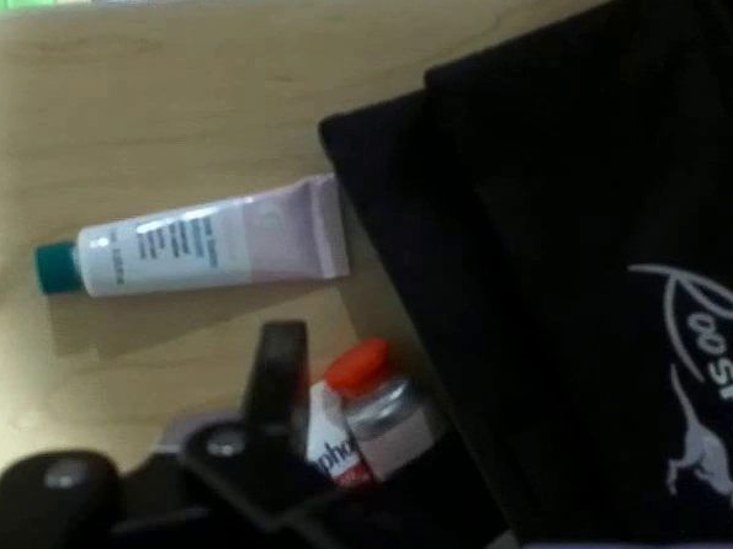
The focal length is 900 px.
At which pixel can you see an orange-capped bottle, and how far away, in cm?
(388, 417), 20.3 cm

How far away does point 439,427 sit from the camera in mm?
203

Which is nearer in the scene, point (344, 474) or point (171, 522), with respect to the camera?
point (171, 522)

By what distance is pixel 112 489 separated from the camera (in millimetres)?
107

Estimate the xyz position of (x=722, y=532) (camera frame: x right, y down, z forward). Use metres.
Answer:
(0.073, 0.053, 0.185)

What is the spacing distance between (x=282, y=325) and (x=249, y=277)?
0.059 m

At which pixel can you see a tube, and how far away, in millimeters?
(197, 241), 204 millimeters

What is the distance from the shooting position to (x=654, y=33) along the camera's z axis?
190mm

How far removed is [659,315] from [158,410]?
116 millimetres

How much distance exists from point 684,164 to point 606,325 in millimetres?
38

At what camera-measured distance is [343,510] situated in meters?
0.094

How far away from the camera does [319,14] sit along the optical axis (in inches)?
8.48

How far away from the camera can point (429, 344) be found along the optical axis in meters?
0.193

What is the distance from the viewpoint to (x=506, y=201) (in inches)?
7.57

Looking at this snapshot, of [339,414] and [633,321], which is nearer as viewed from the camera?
[633,321]

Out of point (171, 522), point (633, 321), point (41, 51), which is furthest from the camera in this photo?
point (41, 51)

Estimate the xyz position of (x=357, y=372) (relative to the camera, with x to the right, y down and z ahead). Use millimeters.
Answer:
(-2, 22, 203)

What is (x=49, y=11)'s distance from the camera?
0.210 meters

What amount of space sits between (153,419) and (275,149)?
0.070 m
